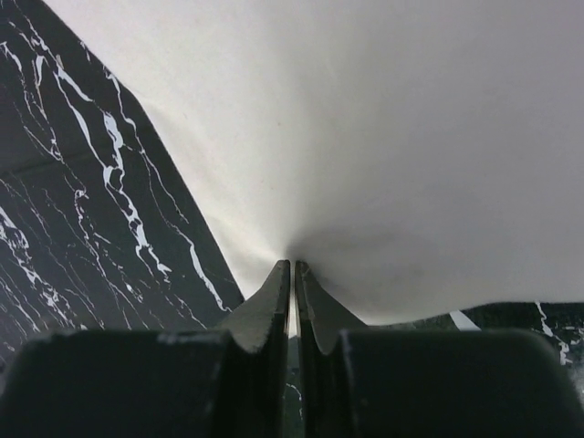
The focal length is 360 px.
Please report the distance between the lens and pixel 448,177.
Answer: 5.1 in
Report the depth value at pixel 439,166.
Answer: 5.1 in
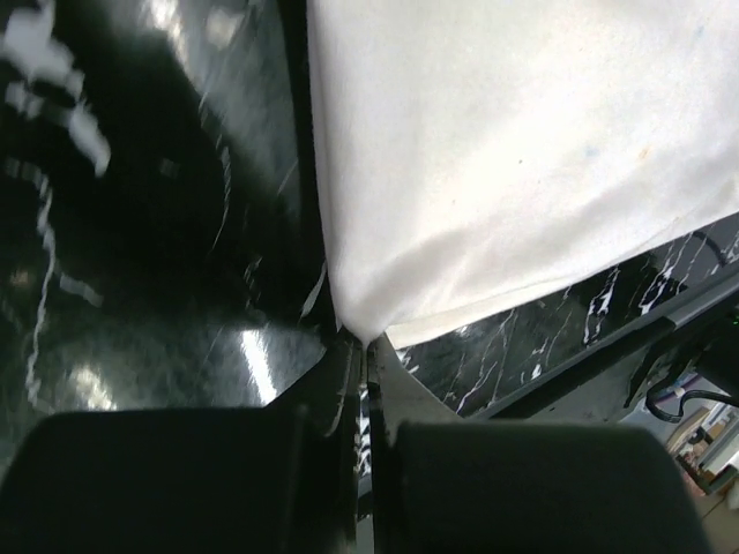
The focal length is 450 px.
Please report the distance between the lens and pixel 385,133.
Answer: 4.5 in
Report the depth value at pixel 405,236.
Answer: 5.2 in
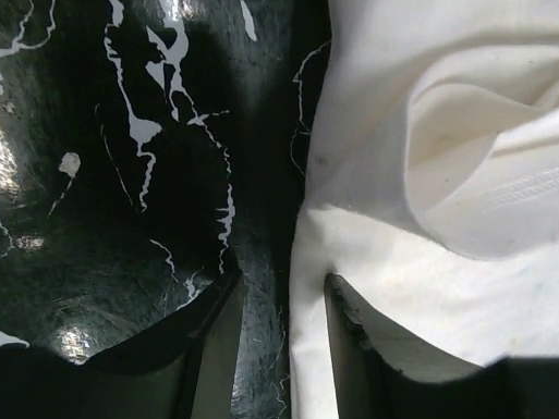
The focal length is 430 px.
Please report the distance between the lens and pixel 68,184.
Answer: 4.5 in
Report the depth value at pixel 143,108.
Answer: 4.4 in
